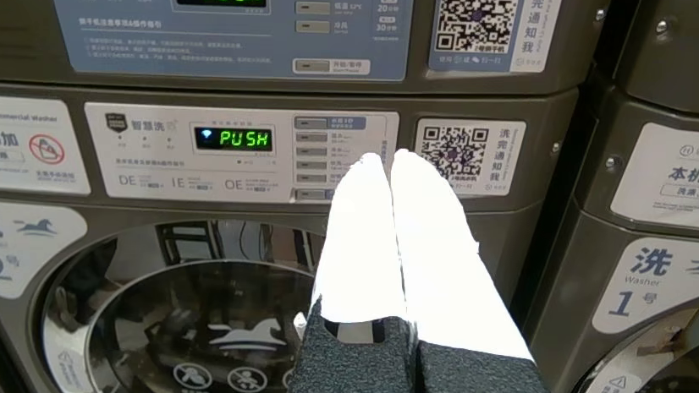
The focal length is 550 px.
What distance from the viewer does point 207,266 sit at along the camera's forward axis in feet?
2.063

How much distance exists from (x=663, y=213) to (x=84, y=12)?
0.559 metres

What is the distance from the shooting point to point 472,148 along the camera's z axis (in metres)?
0.526

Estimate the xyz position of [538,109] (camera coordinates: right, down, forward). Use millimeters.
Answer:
(173, -80, 503)

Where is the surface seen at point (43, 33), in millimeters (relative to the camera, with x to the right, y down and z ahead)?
(-250, -133, 443)

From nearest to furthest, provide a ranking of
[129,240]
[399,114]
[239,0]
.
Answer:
[239,0]
[399,114]
[129,240]

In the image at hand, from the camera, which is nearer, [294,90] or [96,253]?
[294,90]

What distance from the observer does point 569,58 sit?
0.476 m

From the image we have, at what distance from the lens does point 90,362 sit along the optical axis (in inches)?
28.42

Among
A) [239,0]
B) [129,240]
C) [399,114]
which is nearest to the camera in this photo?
[239,0]

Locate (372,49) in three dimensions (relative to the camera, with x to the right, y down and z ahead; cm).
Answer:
(1.9, -12.2, 45.4)

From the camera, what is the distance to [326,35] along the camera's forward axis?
44.5 centimetres

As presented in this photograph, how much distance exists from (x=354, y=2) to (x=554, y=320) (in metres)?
0.464

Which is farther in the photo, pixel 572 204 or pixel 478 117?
pixel 572 204

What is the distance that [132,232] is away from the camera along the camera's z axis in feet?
1.920

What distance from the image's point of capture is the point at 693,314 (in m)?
0.629

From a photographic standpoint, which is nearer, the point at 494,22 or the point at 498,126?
the point at 494,22

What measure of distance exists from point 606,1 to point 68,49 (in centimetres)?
45.2

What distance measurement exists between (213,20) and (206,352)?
46.0 cm

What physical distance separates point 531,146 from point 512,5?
0.145 meters

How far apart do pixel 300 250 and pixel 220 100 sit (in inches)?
7.81

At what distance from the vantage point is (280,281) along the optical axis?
648mm

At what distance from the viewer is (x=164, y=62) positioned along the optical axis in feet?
1.499
